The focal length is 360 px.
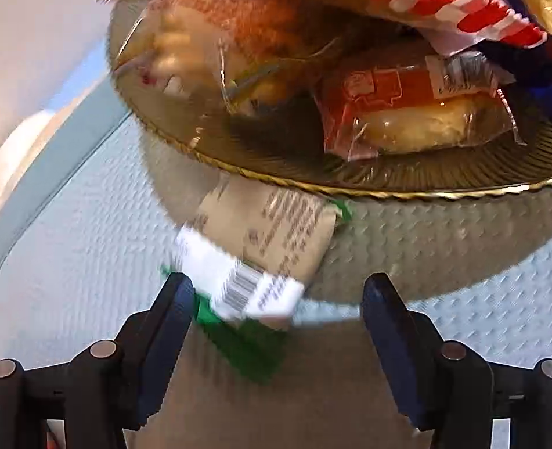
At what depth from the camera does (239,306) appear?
0.436ft

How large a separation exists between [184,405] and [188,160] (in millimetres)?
115

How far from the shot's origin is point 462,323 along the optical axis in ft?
0.35

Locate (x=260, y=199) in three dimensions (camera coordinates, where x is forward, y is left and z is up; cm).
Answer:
(14.3, 0.6, 1.0)

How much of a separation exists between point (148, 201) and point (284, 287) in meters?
0.09

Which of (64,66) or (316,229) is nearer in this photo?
(316,229)

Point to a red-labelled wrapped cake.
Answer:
(417, 103)

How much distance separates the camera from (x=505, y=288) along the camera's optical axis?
10.3cm

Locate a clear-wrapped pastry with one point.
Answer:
[231,45]

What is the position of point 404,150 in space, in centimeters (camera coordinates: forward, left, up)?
(10.6, -4.1, 2.3)

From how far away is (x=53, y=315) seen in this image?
0.17 metres

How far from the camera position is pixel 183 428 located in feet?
0.43

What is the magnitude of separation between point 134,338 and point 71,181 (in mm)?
158

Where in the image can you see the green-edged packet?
[260,259]

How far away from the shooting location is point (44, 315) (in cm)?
17.7

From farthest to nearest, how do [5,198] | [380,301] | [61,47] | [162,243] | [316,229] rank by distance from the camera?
[61,47]
[5,198]
[162,243]
[316,229]
[380,301]

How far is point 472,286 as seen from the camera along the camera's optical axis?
108 millimetres

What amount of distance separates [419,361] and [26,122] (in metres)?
0.34

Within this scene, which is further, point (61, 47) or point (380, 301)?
point (61, 47)

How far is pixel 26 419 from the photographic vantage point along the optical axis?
0.06 metres
